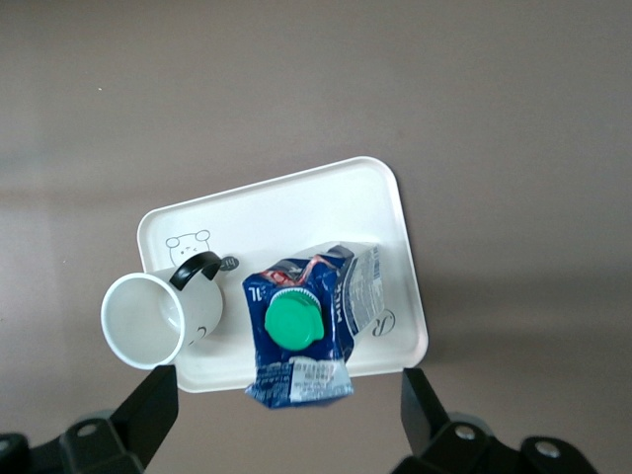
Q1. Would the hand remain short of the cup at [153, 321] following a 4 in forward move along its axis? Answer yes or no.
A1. Yes.

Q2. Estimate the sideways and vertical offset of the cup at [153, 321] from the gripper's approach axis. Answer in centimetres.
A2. Left: 17.1 cm, down: 6.3 cm.

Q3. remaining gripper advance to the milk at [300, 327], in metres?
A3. Approximately 0.045 m.

